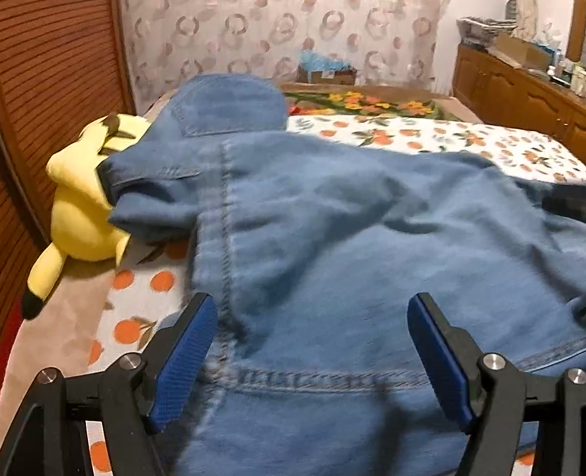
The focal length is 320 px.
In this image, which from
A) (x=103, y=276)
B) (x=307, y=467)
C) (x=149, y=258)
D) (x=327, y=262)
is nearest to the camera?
(x=307, y=467)

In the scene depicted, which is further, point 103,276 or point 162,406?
point 103,276

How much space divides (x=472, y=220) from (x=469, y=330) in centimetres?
11.6

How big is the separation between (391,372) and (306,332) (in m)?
0.05

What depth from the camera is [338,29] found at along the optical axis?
1695 mm

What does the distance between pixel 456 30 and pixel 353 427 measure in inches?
96.99

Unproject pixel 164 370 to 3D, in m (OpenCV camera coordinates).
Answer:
(-0.034, 0.035, 0.074)

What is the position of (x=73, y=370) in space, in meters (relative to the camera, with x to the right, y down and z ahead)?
(-0.338, 0.207, 0.365)

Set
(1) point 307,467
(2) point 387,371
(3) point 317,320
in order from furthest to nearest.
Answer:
(3) point 317,320
(2) point 387,371
(1) point 307,467

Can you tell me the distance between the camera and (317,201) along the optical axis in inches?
6.99

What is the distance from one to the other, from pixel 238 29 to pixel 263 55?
245 millimetres

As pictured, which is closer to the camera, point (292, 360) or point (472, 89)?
point (292, 360)

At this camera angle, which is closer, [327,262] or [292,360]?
[292,360]

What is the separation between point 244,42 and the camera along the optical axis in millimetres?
1705

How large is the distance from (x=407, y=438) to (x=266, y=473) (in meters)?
0.06

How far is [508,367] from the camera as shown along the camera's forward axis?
6.4 centimetres

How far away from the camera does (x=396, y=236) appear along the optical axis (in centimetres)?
20.2

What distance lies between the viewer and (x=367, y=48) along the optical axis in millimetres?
1782

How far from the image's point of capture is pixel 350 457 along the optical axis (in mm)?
109

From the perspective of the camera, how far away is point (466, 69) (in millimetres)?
1735

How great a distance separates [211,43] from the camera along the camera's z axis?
66.29 inches

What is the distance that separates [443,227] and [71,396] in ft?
0.77

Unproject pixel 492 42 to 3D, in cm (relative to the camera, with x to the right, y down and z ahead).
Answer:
(128.6, -126.0, 145.1)
